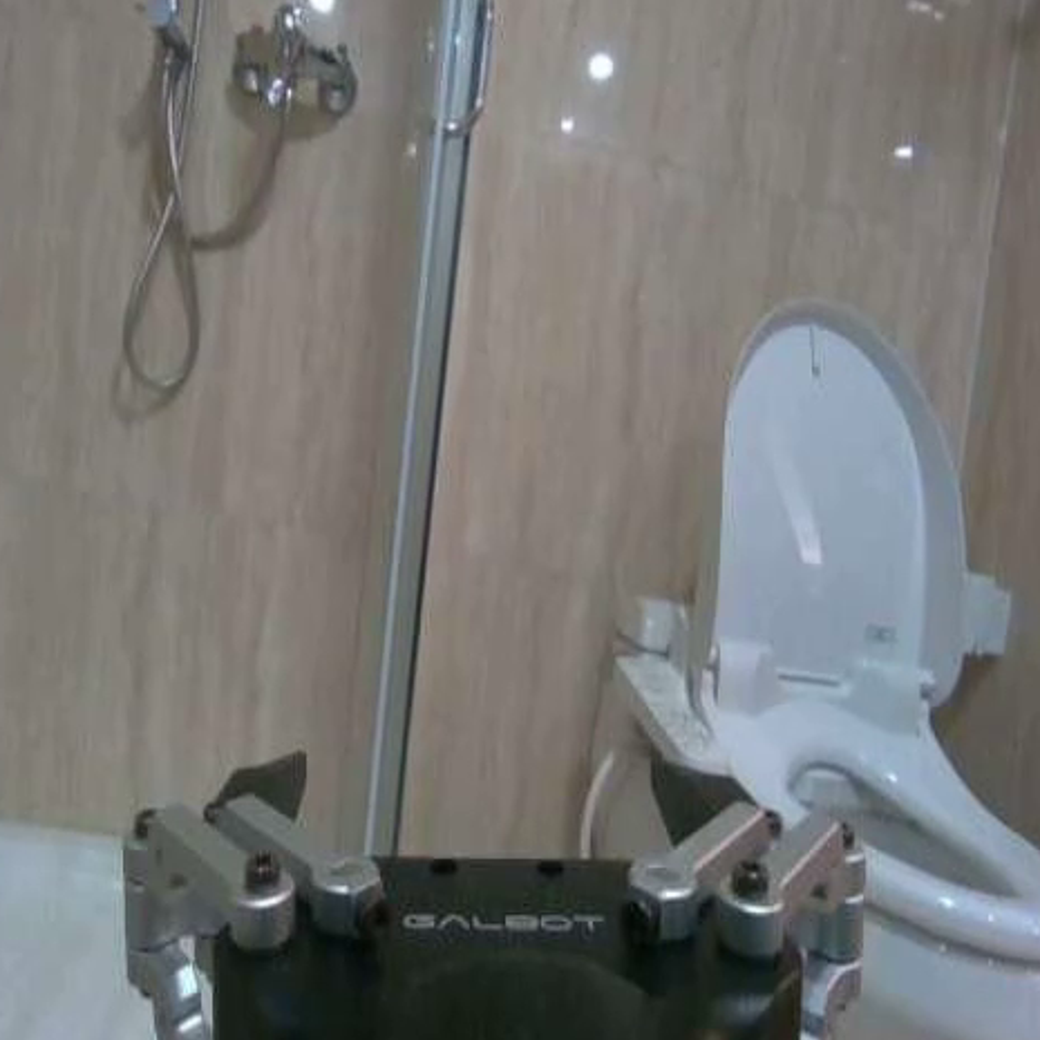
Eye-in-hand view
Quick check: the toilet lid wider than 200 millimetres?
Answer: yes
